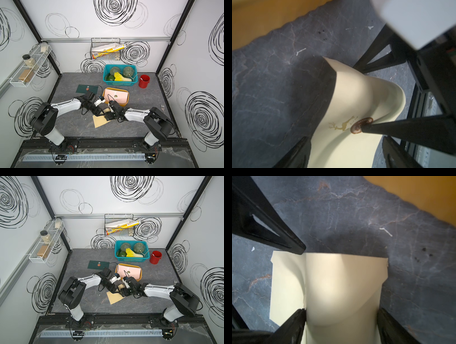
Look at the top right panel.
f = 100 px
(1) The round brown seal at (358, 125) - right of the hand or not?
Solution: yep
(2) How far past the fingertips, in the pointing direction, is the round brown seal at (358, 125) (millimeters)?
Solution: 27 mm ahead.
